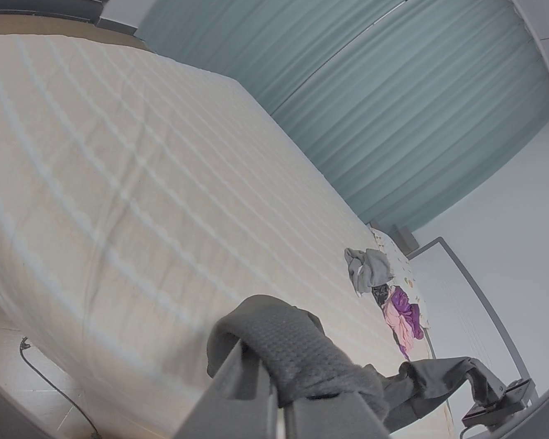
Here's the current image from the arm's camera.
> I'd like the distance from the camera to the spot at pixel (204, 31). Measure in cm. A rough figure will do. Leave out the unit.
136
> From this vantage point, how far off is the spot at pixel (84, 198), in cm? A rough figure will do. Leave out the unit.
22
> I want to know how far the spot at pixel (267, 40) is from the camera. Measure in cm. A rough figure will do. Leave out the unit.
134
> Tell me the distance between the spot at pixel (204, 31) and the spot at pixel (319, 309). Measure in cm. A rough figure will do. Leave out the unit.
211
> i need the depth for the spot at pixel (95, 174)
Measure in cm. A rough figure will do. Leave out the unit.
24
> Determine whether the spot at pixel (319, 309) is located at a distance greater than 23 cm from the camera.
Yes
> Distance of the spot at pixel (333, 161) from the lens, in cm? A rough figure will do. Leave out the unit.
171
> Any idea how far the spot at pixel (279, 142) is from the spot at pixel (333, 161), in cm? A rough figure will do. Leave out the unit.
78
